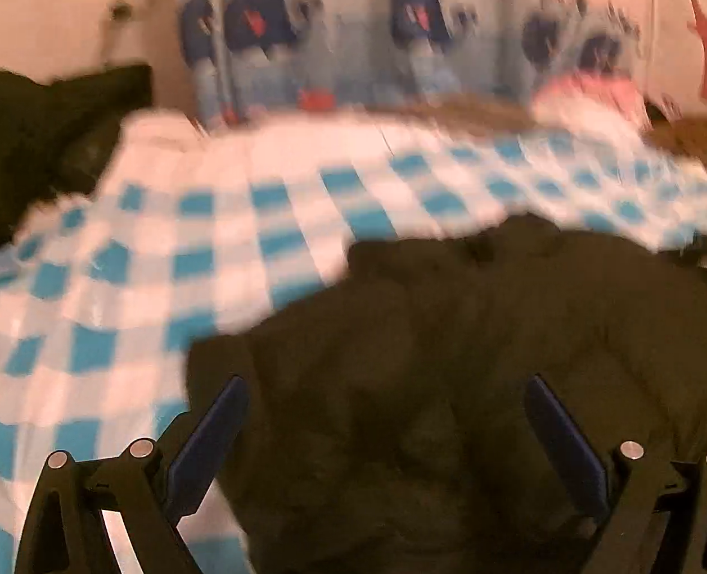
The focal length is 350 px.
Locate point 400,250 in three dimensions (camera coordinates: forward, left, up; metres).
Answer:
(0.304, -0.041, 0.032)

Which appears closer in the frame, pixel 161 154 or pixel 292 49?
pixel 161 154

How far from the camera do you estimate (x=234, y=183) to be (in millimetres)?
487

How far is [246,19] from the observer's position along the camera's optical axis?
2.018 ft

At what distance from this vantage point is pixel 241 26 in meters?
0.620

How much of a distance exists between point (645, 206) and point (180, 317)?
727mm

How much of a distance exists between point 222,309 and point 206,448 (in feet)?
0.830

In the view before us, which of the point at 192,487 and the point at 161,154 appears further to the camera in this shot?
the point at 161,154

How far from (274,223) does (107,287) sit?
0.735 ft

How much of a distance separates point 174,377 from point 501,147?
0.637 m

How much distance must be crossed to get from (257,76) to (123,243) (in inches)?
23.03

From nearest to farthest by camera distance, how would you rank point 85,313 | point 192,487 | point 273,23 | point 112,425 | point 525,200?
point 192,487, point 112,425, point 85,313, point 525,200, point 273,23

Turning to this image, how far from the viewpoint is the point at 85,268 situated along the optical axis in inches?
12.33

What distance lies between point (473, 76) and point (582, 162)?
467 mm

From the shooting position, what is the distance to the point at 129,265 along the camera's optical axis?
345 mm

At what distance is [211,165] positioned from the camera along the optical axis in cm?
51.0

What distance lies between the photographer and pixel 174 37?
633mm

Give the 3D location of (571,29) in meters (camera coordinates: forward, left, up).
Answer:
(0.777, -0.730, 0.898)

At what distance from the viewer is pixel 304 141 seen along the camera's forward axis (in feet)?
1.866

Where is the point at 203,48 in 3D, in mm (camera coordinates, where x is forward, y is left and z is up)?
(601, 355, 534)

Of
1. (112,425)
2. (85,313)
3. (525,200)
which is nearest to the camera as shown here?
(112,425)

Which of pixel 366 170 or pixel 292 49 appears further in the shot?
pixel 292 49

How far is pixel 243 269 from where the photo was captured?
1.207 feet
